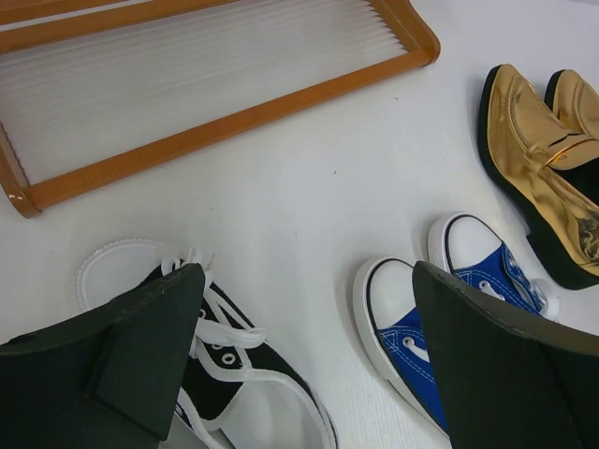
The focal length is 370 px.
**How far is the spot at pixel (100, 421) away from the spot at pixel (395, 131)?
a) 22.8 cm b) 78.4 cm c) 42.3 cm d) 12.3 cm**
c

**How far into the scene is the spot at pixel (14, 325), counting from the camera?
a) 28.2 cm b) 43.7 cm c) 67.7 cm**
a

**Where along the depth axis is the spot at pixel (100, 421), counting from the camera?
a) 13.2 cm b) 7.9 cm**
b

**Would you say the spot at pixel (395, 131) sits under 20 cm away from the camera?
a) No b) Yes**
a

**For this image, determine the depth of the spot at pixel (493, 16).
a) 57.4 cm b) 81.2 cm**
a

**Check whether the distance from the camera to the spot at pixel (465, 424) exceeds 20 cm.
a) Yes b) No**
b

